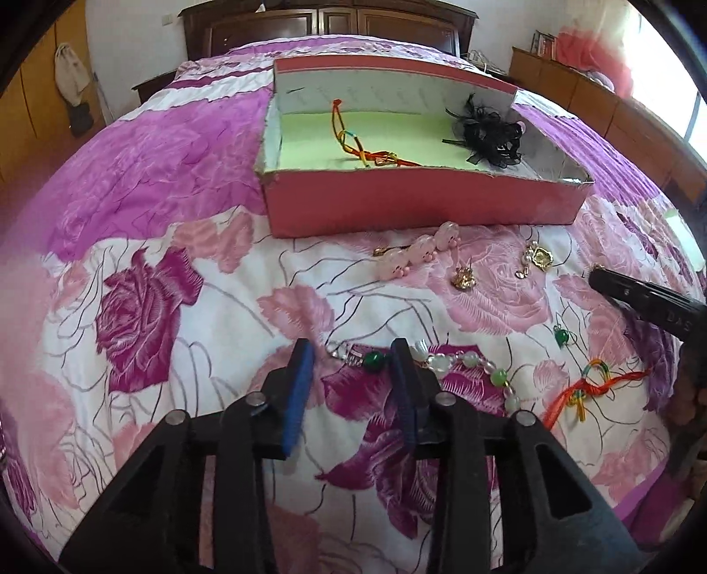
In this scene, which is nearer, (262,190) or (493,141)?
(262,190)

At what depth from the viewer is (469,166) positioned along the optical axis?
226 mm

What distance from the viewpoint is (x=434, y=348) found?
120 millimetres

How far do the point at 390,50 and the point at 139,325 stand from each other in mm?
1380

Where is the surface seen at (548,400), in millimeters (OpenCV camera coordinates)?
(96, 57, 95)

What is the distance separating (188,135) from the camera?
0.749 feet

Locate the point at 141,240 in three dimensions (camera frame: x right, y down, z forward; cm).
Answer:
(-15.3, -3.0, 15.5)

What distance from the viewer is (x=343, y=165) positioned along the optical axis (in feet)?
0.689

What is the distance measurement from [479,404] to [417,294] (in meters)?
0.064

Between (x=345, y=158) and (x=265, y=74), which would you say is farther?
(x=265, y=74)

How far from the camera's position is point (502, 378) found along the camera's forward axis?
0.108 m

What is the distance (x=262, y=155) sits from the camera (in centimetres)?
13.6

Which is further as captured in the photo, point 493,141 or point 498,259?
point 493,141

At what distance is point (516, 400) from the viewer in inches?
3.93

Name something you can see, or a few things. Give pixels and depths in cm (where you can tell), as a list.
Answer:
- pink pig hair clip (420, 254): 15.3 cm
- low cabinet (574, 88)
- red braided cord (587, 389)
- red cardboard box (420, 207): 15.2 cm
- green bead charm (562, 337): 12.1 cm
- gold earring (464, 275): 14.9 cm

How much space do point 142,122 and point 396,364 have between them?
0.560 m

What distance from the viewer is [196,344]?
0.110 meters
